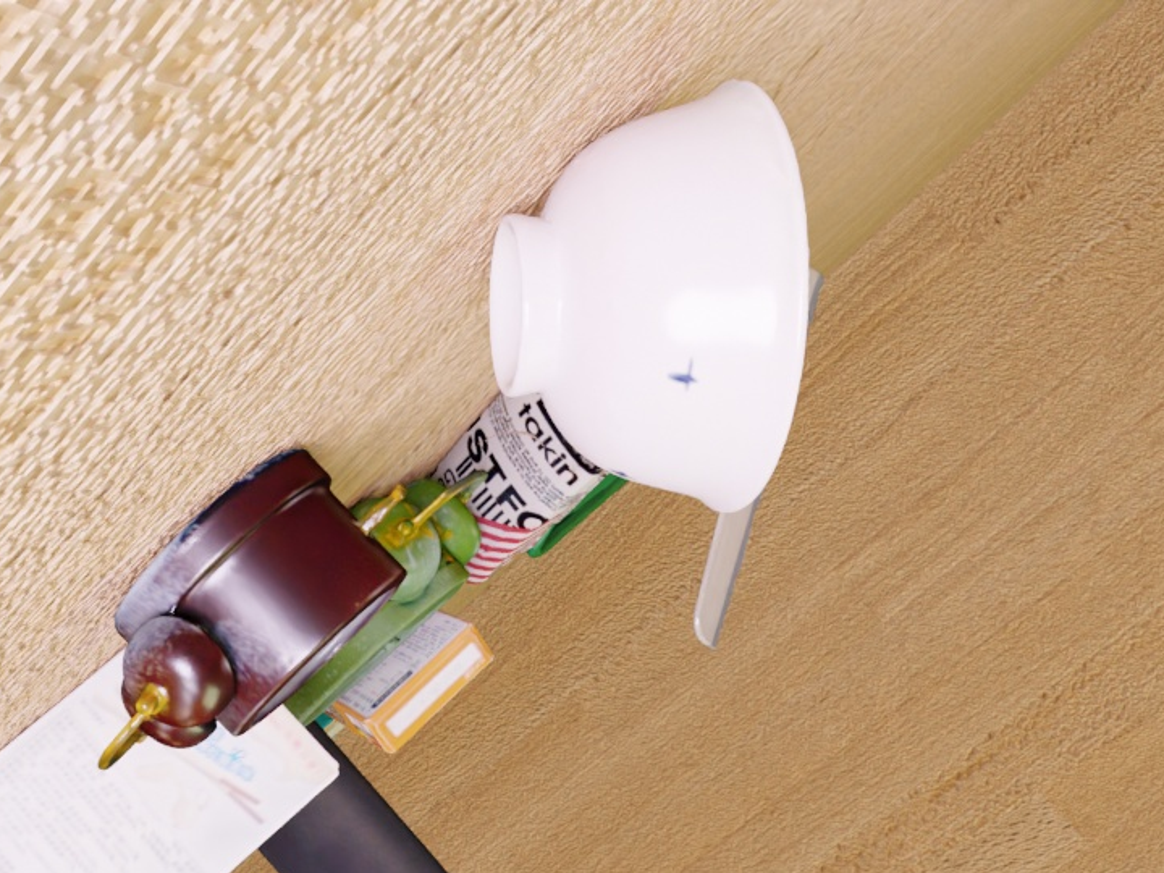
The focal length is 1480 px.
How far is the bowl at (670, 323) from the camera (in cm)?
41.2
